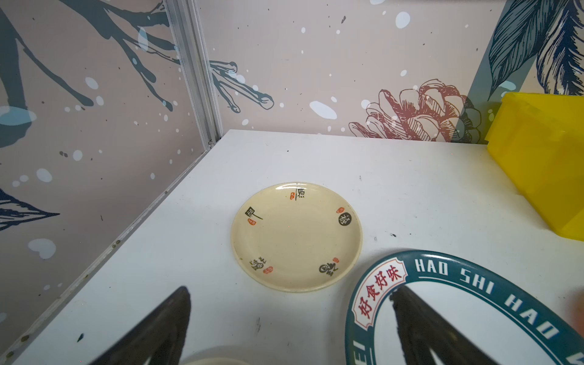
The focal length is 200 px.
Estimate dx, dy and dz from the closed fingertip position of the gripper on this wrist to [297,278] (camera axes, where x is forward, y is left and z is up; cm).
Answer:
(10.8, -0.7, -4.2)

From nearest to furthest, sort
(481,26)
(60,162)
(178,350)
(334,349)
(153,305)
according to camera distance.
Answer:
(178,350)
(334,349)
(153,305)
(60,162)
(481,26)

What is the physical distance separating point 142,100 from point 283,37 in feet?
0.899

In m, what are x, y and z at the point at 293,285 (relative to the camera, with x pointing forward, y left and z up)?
(0.193, -0.003, -0.095)

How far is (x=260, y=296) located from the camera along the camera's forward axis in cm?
19.7

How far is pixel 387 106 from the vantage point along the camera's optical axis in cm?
43.4

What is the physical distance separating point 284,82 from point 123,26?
0.272 m

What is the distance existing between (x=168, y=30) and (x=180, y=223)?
335 millimetres

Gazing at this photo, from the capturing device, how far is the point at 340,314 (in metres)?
0.184

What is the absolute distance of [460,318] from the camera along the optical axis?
0.179 m

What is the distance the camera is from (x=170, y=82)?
0.392 metres

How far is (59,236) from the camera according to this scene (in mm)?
243

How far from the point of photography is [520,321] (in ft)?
0.564

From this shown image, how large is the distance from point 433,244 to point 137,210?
0.438 m

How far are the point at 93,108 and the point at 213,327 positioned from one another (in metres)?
0.297

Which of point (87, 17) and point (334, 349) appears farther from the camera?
point (87, 17)

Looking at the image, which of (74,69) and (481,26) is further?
(481,26)

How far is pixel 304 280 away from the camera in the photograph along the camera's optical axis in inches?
7.90

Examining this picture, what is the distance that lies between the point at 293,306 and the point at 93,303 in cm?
19.1

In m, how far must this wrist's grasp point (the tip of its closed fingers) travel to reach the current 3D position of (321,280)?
0.114

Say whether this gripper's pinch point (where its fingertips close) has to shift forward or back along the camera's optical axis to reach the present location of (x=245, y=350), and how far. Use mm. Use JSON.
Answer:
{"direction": "forward", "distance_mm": 69}

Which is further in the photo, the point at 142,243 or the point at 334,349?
the point at 142,243

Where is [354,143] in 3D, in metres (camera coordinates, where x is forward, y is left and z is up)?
(0.435, -0.135, 0.070)

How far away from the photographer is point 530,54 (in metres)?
0.356

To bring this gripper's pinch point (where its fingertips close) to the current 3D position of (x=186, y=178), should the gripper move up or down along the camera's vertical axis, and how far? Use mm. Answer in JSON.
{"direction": "up", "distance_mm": 51}

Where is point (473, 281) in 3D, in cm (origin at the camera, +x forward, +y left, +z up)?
(19.4, -17.4, -9.1)

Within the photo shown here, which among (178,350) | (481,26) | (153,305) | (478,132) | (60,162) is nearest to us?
(178,350)
